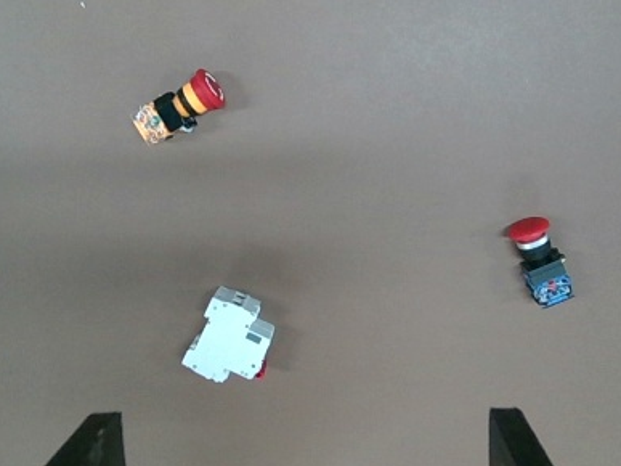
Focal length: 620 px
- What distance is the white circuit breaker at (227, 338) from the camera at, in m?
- I'd say 0.566 meters.
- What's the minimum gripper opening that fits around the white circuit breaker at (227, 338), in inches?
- Probably around 2.5 inches.
